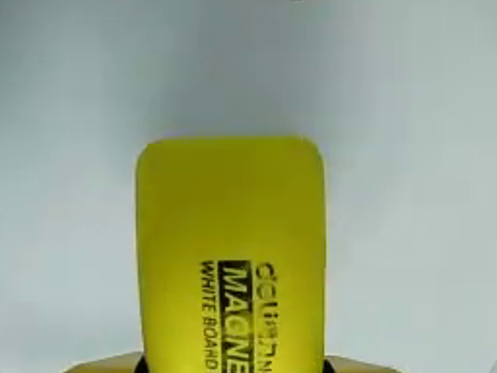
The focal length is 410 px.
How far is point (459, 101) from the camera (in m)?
0.238
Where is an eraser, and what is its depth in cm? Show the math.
Position in the image: (230, 236)
Edge pixels: (140, 322), (325, 322)
Size in the image = 325 - 140 = 185 px
True size ≈ 4.5 cm
Depth = focal length · true size / size in the image = 410 · 4.5 / 185 = 10.0 cm
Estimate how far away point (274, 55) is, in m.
0.236
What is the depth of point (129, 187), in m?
0.230
